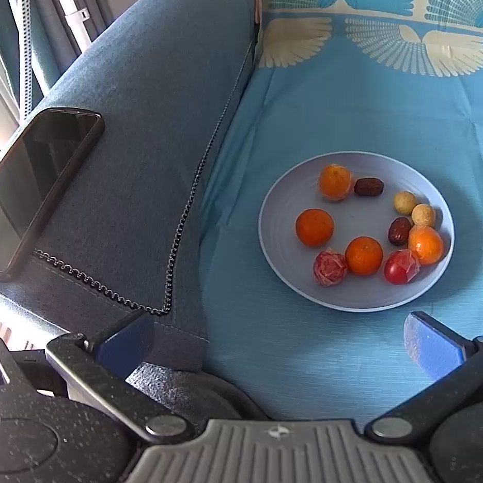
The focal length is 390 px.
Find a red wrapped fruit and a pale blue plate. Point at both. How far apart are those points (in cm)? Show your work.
Red wrapped fruit: at (329, 267), depth ≈ 34.4 cm
Pale blue plate: at (283, 238), depth ≈ 38.2 cm
Offset across the image ≈ 4.9 cm
Depth offset = 38.2 - 34.4 = 3.8 cm
Distance = sqrt(offset across the image^2 + depth offset^2) = sqrt(4.9^2 + 3.8^2) = 6.2 cm
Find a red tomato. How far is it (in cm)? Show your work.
Position in the image: (400, 267)
Edge pixels: (387, 281), (414, 254)
Span in the image = sqrt((414 - 387)^2 + (281 - 254)^2) = 38 px
Physical span ≈ 3.5 cm
Distance = focal length * physical span / span in the image = 390 * 3.5 / 38 = 35.9 cm
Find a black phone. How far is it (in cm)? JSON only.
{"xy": [27, 191], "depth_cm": 24.4}
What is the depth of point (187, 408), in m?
0.250
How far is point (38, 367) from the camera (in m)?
0.081
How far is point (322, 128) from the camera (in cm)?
50.2
